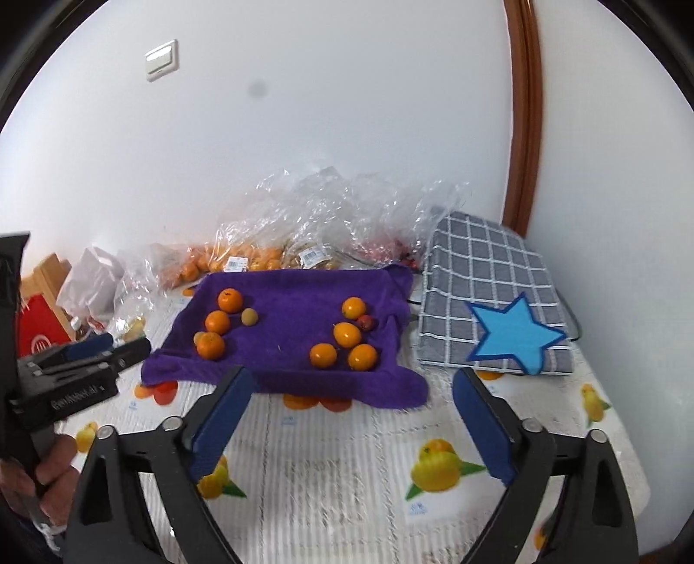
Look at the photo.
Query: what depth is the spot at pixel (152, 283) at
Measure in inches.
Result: About 17.0 inches from the camera.
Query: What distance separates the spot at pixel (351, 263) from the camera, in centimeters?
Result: The camera is 47.4 centimeters from the spot at pixel (351, 263).
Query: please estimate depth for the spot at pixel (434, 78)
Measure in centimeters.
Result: Close to 40.1 centimeters.
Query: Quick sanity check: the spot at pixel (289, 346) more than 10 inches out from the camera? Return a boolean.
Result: True
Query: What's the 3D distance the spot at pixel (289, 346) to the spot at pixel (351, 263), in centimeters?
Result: My estimate is 19.3 centimeters.
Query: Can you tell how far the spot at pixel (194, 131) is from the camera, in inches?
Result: I'd estimate 16.6 inches.
